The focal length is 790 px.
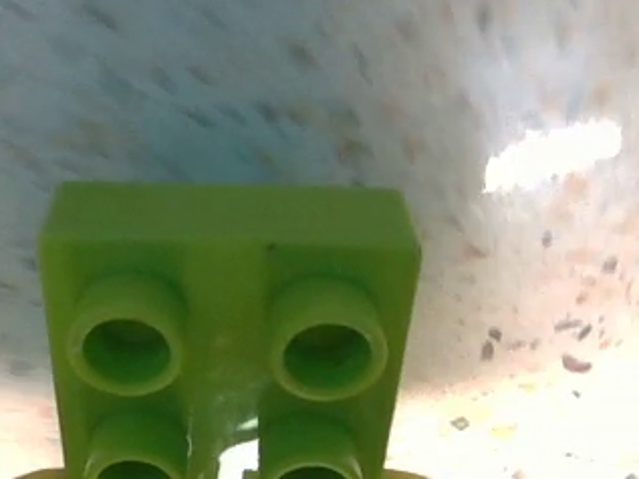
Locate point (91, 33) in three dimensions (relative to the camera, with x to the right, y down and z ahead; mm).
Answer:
(-24, -22, 81)

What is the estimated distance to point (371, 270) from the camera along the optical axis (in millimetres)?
65

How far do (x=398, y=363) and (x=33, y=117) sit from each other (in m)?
0.048

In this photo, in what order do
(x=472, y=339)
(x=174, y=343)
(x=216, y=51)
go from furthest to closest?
(x=472, y=339) → (x=216, y=51) → (x=174, y=343)

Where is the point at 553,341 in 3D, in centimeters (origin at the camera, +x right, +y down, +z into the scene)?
(2.9, 1.3, 10.4)

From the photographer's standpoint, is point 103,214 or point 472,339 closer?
point 103,214

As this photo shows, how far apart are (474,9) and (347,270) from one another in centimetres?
3.4

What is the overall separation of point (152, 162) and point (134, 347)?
29mm

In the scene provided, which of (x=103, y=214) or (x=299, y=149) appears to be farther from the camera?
(x=299, y=149)

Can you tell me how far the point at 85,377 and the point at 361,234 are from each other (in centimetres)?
2.6

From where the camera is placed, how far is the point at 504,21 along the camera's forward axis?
83 millimetres

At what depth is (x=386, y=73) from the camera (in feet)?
0.279

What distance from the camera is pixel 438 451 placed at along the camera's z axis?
113 millimetres

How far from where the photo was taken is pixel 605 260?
98 mm

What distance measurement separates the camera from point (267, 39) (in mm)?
82

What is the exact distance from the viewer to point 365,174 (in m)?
0.091

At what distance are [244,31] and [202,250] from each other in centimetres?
3.0

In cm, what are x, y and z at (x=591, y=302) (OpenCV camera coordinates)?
(3.3, 0.8, 10.1)

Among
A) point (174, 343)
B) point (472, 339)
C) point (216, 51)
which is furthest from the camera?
point (472, 339)

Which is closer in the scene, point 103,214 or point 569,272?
point 103,214

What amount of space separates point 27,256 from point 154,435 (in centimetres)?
3.6

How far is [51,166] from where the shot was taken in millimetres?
88

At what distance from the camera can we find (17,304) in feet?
0.320
